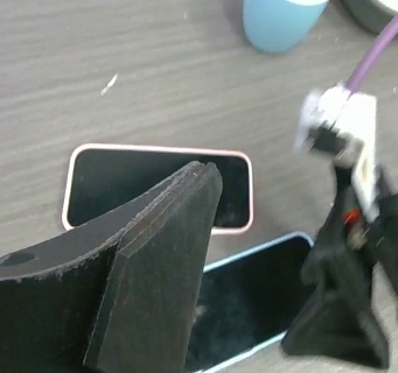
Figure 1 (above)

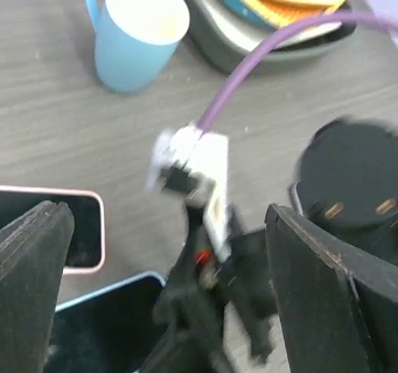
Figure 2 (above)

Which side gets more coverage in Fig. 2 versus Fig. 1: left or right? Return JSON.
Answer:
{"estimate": "right"}
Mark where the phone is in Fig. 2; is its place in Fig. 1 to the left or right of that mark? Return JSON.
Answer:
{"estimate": "right"}
